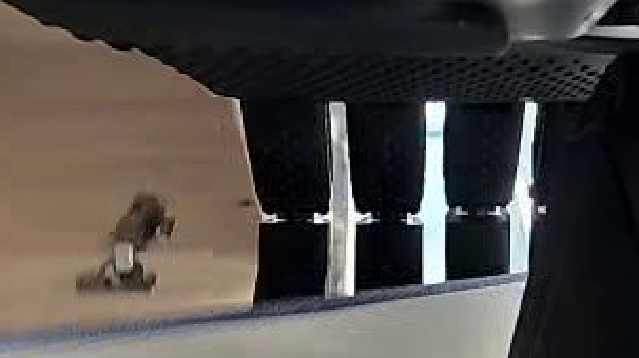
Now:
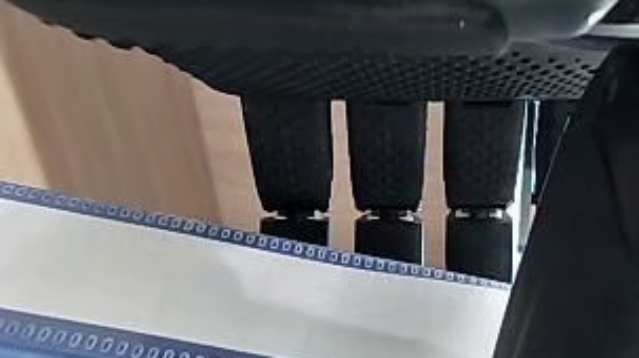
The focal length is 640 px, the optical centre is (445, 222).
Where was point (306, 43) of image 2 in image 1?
on the gripper
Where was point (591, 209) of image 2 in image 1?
on the gripper
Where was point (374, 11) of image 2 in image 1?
on the gripper
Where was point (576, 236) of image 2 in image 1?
on the gripper
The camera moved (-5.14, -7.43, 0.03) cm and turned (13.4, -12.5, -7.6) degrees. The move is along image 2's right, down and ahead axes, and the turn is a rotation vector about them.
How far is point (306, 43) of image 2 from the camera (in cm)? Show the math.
Match in image 1: it moves with the camera, so can't triangulate
Estimated depth: about 6.5 cm
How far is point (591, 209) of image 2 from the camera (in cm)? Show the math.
Match in image 1: it moves with the camera, so can't triangulate
Estimated depth: about 6.9 cm
